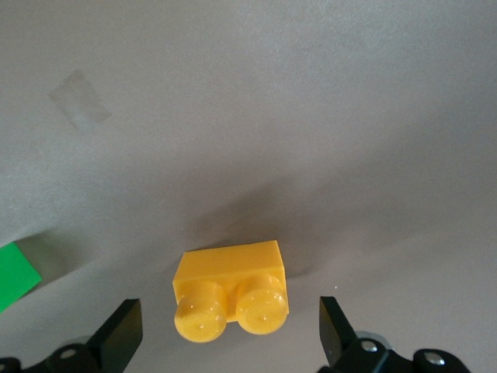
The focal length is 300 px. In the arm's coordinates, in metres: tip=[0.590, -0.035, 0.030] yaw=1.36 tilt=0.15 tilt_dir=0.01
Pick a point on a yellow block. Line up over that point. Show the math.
Yellow block: pixel (231, 291)
Where the gripper would land: (232, 303)
Offset right in the picture ≈ 0.000 m
Offset up in the picture ≈ 0.006 m
Picture right, in the arm's axes = (cos(yaw), sin(yaw)) = (cos(1.36), sin(1.36)) = (0.209, 0.978)
Picture up, in the arm's axes = (-sin(yaw), cos(yaw)) = (-0.978, 0.209)
Move = offset right * picture right + offset up * picture up = 0.000 * (0.209, 0.978) + 0.006 * (-0.978, 0.209) = (-0.006, 0.001) m
Goal = tip + move = (0.590, -0.035) + (-0.006, 0.001) = (0.584, -0.034) m
Distance to move = sqrt((-0.006)^2 + 0.001^2) = 0.006 m
Lined up to begin with (within 0.02 m)? 0.006 < 0.02, so yes
